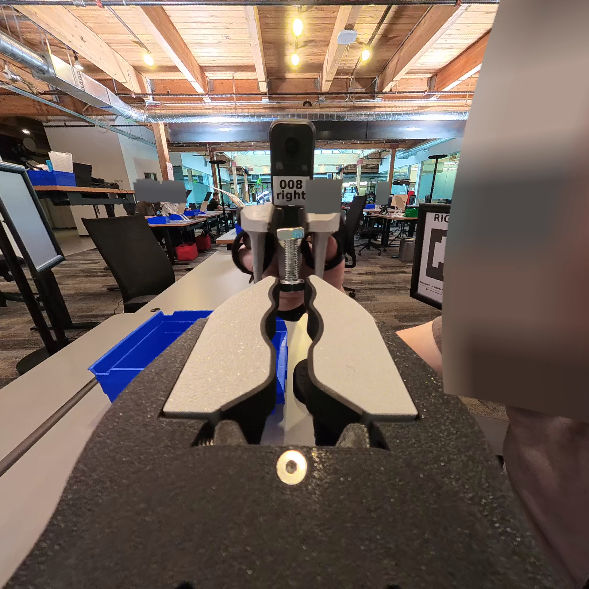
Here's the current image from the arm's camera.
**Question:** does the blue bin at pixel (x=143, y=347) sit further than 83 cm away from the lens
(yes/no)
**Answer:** No

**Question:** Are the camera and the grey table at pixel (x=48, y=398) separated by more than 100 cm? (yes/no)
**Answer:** No

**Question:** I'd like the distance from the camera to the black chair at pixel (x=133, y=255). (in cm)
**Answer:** 135.8

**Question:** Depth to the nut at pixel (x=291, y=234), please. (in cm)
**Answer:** 12.7

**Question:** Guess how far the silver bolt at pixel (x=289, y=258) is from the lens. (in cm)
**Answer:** 13.0

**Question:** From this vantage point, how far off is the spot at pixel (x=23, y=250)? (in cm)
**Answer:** 69.0

